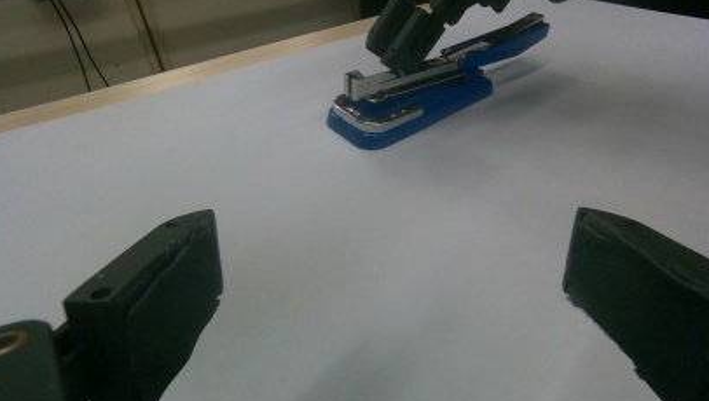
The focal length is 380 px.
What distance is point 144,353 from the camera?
64 mm

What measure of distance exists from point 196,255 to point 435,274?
12.0 cm

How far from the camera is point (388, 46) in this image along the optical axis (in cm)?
25.0

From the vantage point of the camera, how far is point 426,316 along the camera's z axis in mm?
158

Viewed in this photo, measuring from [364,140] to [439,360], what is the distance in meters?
0.146

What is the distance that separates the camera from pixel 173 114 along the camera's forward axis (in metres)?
0.293

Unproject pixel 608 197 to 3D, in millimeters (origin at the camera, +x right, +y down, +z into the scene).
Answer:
(142, -1, 211)

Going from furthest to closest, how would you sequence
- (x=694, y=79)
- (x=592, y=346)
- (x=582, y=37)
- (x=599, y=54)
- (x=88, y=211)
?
(x=582, y=37), (x=599, y=54), (x=694, y=79), (x=88, y=211), (x=592, y=346)

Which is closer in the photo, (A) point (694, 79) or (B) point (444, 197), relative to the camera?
(B) point (444, 197)

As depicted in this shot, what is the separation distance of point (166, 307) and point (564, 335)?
0.148 m

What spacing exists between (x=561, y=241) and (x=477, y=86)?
0.503 feet

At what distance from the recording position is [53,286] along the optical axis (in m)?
0.173

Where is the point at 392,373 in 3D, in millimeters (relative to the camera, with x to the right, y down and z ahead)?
(14, 65, 141)

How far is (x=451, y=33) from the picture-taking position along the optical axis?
16.34 inches

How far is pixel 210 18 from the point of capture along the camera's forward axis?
1.338m

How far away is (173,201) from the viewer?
0.217 metres

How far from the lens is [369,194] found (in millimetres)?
217

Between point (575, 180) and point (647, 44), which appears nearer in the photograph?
point (575, 180)

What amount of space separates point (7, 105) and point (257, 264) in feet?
4.307

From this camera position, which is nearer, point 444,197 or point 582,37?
point 444,197

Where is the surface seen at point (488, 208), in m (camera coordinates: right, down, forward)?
(0.073, 0.004, 0.206)

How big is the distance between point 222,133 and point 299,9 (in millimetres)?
1470

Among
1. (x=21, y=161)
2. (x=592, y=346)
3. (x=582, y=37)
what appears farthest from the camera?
(x=582, y=37)
